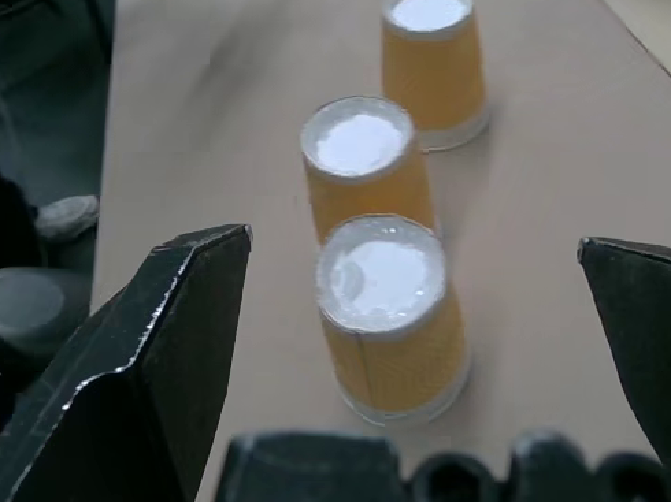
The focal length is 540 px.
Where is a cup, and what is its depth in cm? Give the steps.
Pixel: (432, 56)
Endpoints: (382, 70), (481, 58)
Size in the image = √((481 − 382)² + (70 − 58)²) = 100 px
Real size ≈ 5.9 cm
Distance from the camera = focal length × real size ÷ size in the image = 540 × 5.9 ÷ 100 = 31.9 cm
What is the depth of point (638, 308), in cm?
8.3
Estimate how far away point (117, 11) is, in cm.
48.6
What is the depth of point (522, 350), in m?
0.264
